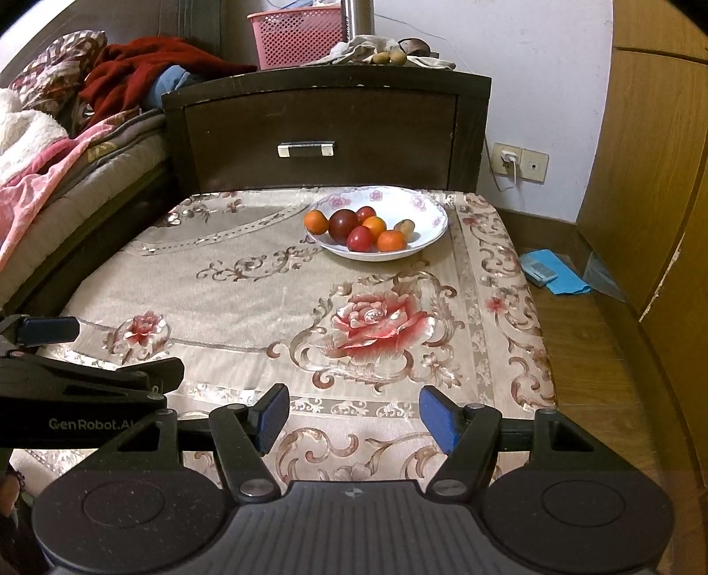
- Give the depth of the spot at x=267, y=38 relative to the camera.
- 48.8 centimetres
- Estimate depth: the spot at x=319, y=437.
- 23.4 centimetres
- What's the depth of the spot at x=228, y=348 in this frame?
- 30.1 centimetres
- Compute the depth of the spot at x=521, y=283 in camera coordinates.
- 34.4 centimetres
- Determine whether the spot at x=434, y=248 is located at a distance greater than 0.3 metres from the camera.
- yes
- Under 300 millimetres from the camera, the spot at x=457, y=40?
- no
